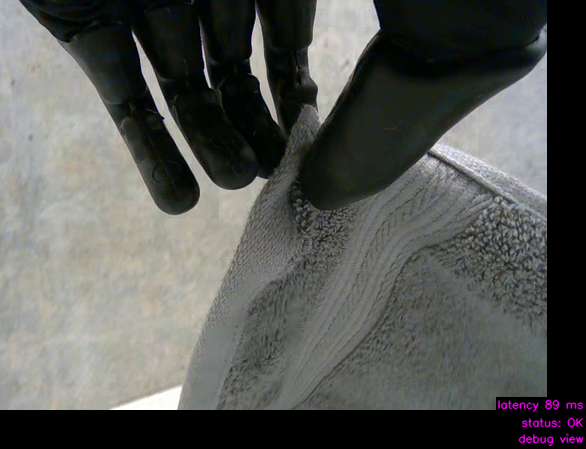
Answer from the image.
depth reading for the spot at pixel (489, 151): 867 millimeters.
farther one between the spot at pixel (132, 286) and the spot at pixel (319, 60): The spot at pixel (319, 60).
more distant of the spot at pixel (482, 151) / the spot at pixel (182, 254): The spot at pixel (482, 151).
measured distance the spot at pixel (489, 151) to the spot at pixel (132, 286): 904 millimeters.
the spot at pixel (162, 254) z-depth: 597 millimeters.
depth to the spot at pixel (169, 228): 605 millimeters.
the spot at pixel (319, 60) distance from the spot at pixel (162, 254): 497 millimeters.
